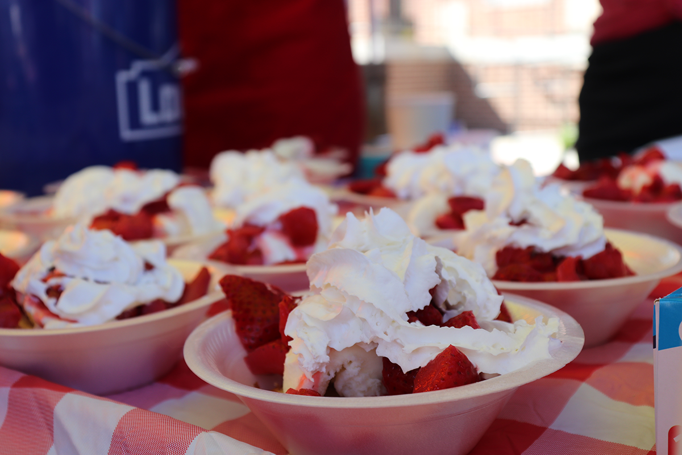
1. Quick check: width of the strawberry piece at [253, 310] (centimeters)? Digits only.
2.4
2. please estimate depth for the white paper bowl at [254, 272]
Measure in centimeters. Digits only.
50.6
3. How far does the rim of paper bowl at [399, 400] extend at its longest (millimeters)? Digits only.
137
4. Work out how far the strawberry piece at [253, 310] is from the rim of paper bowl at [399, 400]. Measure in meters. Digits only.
0.099
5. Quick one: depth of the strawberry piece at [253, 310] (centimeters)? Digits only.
41.3
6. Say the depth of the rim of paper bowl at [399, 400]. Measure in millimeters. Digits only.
335
